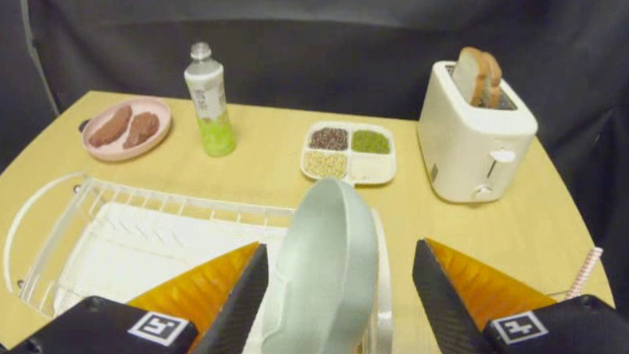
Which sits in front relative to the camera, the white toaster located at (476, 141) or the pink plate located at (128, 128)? white toaster
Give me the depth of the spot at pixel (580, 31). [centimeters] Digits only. 47.9
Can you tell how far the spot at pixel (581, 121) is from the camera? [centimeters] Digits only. 67.0
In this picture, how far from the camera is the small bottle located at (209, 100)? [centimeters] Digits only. 48.4
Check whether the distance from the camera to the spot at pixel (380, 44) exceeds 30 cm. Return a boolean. true
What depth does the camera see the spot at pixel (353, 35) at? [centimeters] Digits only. 60.8
